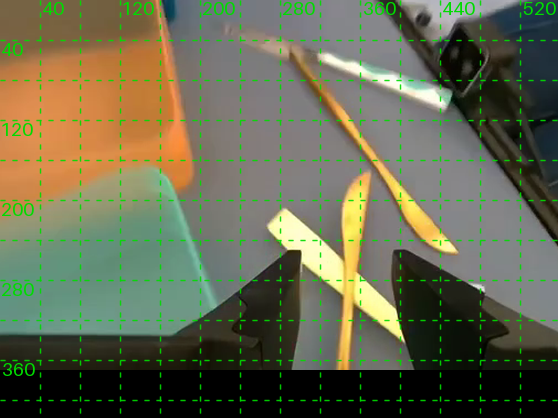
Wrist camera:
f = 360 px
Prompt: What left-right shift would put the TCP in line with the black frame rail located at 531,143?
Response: Right 150 millimetres.

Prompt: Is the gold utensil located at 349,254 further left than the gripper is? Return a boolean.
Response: False

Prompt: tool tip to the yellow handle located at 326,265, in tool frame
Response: Left 2 millimetres, down 58 millimetres, forward 101 millimetres.

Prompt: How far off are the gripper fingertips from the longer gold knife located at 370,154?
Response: 174 millimetres.

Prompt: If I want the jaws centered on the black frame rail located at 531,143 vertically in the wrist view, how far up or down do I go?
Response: Up 7 millimetres.

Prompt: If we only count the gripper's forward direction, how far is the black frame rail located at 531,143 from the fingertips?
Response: 164 millimetres.

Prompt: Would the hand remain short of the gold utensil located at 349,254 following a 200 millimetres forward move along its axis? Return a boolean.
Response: False

